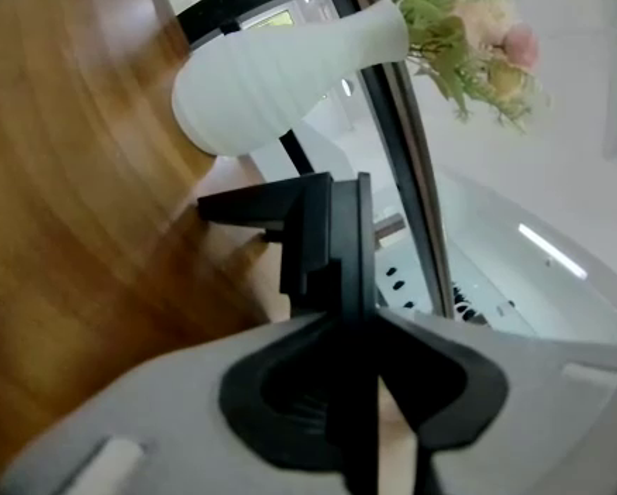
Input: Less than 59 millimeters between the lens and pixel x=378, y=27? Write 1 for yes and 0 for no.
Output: 0
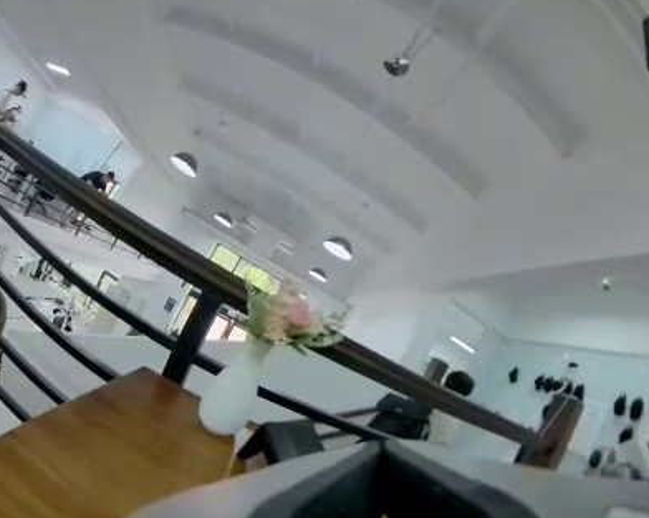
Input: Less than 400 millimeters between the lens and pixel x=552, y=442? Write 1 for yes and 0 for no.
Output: 0
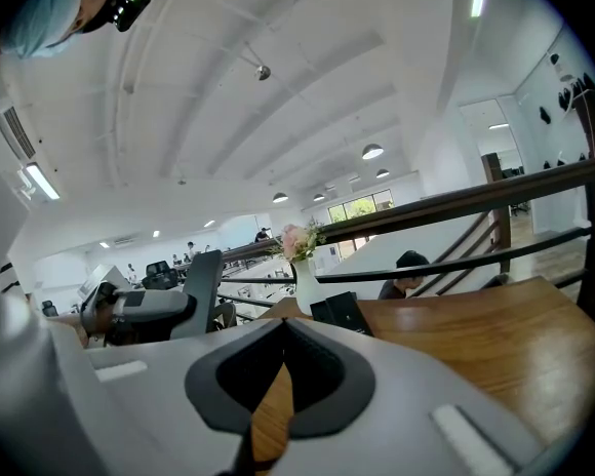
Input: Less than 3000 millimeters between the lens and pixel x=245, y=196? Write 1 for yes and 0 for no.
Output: 0
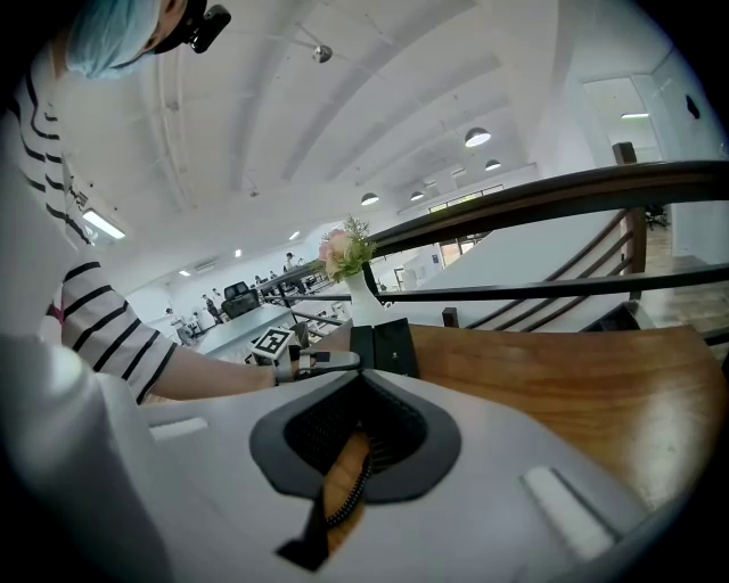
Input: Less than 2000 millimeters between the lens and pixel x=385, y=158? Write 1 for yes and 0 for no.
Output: 0
